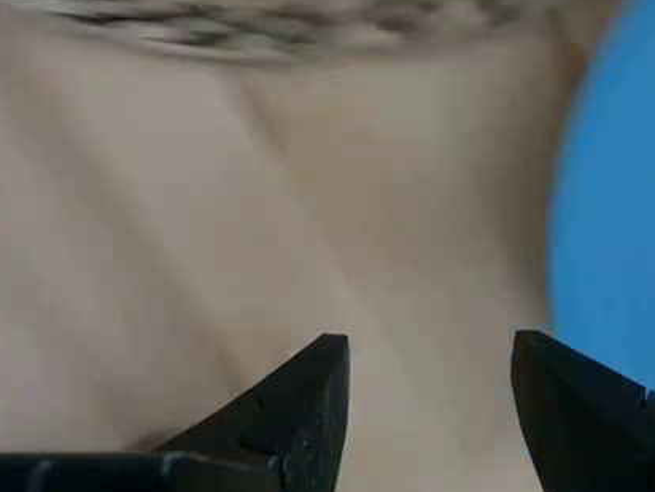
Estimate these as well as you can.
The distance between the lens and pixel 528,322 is 15 centimetres.
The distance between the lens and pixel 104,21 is 13 centimetres.
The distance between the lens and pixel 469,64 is 13 centimetres.
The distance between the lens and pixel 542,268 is 14 centimetres.
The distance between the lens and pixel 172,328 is 15 centimetres.
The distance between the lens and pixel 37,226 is 15 centimetres.
